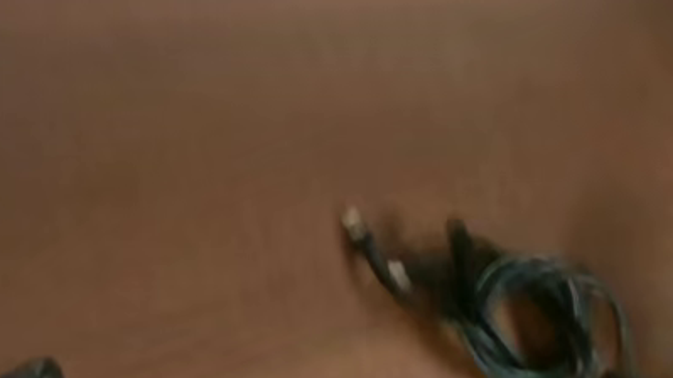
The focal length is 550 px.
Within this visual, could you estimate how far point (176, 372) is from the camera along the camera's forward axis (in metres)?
0.305

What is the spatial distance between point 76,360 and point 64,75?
0.627 feet

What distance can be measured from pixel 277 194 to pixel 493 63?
0.780ft

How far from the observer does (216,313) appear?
1.068 feet

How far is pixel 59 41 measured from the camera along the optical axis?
0.382 m

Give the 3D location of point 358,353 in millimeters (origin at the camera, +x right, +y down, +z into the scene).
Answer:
(14, 101, 336)

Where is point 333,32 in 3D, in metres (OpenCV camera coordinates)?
(-0.003, -0.127, 0.449)

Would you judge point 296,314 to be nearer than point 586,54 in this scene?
Yes

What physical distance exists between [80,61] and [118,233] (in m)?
0.132

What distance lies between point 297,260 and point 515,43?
0.297 metres

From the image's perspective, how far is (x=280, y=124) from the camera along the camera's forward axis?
0.397 metres

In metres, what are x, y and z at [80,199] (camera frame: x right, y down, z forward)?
(-0.157, 0.007, 0.336)

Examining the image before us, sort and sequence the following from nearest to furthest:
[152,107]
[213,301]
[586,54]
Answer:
1. [213,301]
2. [152,107]
3. [586,54]

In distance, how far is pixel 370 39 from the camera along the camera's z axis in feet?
1.497

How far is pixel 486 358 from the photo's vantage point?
13.71 inches

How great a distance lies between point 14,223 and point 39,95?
0.301 feet

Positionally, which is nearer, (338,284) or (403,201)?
(338,284)

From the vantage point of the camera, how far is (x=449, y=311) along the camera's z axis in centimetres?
36.4

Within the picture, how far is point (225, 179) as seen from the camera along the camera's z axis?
366 millimetres

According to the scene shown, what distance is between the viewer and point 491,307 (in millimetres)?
370

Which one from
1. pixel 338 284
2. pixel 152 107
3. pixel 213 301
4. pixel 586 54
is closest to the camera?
pixel 213 301

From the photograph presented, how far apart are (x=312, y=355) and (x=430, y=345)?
3.07 inches

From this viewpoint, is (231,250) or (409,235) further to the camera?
(409,235)
